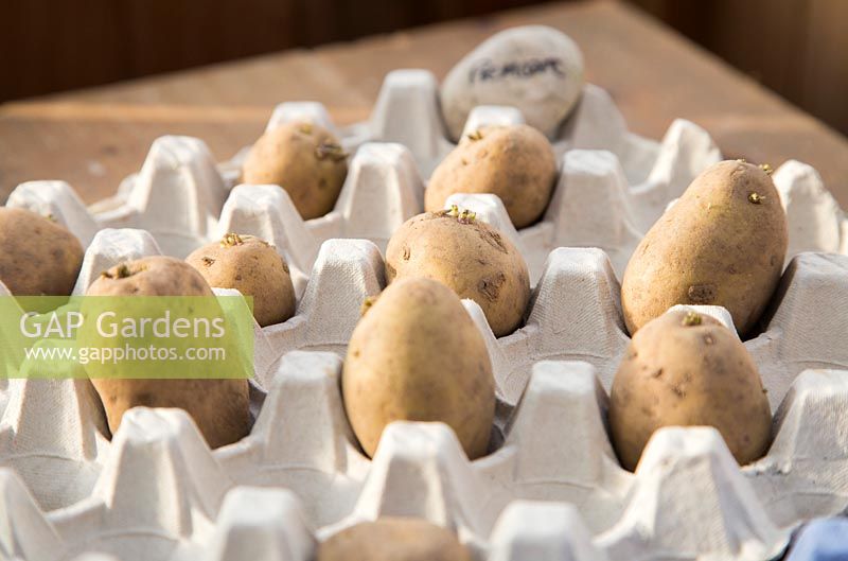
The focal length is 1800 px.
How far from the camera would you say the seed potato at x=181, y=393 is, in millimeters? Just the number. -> 533
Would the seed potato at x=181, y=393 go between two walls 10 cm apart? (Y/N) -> Y
